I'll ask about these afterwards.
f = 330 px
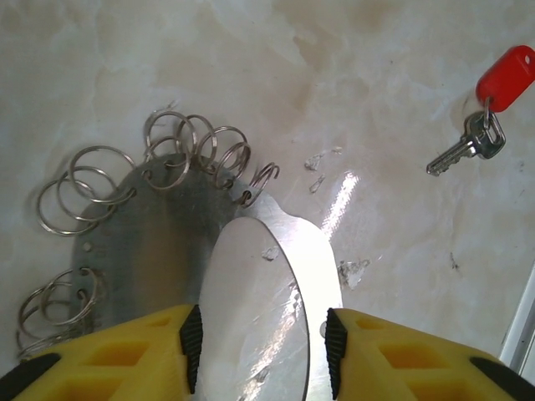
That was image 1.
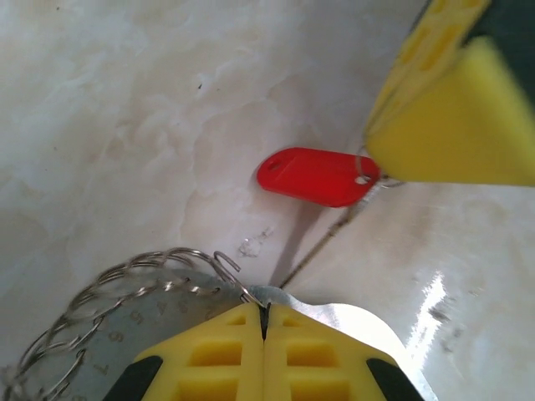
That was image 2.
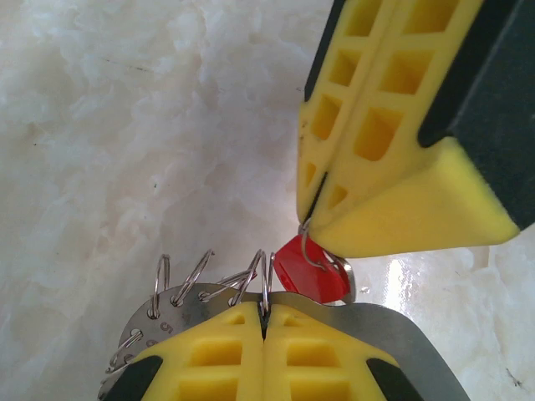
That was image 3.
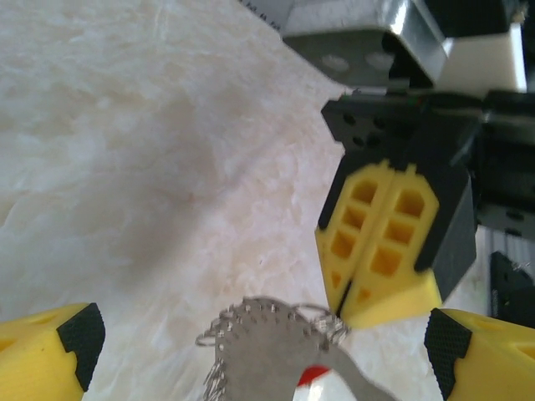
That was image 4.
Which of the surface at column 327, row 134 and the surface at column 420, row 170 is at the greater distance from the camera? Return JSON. {"estimate": "surface at column 327, row 134"}
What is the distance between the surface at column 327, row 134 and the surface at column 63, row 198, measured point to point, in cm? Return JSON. {"estimate_cm": 33.5}
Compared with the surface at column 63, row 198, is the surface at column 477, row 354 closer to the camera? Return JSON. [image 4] {"estimate": true}
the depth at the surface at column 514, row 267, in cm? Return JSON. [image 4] {"estimate_cm": 47.1}
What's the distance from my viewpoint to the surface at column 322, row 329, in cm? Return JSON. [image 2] {"estimate_cm": 7.6}
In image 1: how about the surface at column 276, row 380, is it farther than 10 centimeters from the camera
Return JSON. {"estimate": true}
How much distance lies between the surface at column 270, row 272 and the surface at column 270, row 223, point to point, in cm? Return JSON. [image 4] {"estimate_cm": 5.2}
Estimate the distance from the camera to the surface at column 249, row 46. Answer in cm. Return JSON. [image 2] {"estimate_cm": 15.1}
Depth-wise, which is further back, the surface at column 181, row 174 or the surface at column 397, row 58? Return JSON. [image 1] {"estimate": "surface at column 397, row 58"}
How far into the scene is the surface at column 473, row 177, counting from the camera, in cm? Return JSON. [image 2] {"estimate_cm": 7.3}
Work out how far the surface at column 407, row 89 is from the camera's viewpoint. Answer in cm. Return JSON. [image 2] {"estimate_cm": 7.5}
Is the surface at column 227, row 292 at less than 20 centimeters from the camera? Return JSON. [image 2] {"estimate": true}
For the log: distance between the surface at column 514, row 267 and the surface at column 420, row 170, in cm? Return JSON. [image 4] {"estimate_cm": 47.8}
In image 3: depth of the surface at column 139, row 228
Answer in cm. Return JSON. {"estimate_cm": 18.6}
